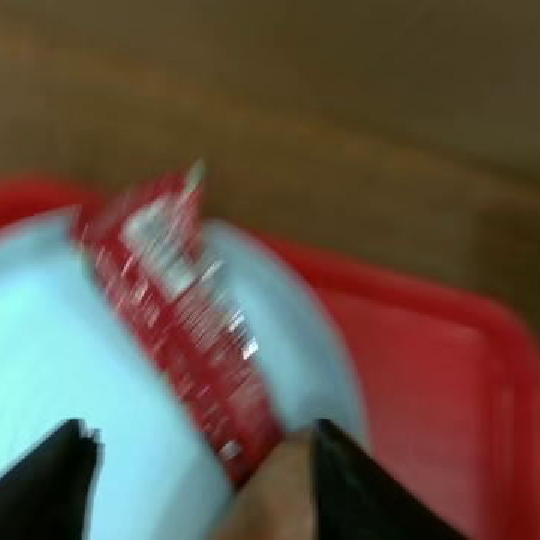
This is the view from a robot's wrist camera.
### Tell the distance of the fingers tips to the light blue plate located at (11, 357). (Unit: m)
The light blue plate located at (11, 357) is 0.103 m away.

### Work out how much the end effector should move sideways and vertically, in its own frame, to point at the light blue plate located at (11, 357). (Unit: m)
To center the light blue plate located at (11, 357) on the tool axis, the gripper moves 0.068 m left and 0.031 m down.

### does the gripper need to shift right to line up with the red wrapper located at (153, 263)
no

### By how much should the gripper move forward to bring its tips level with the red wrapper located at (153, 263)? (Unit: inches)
Close to 3.6 in.

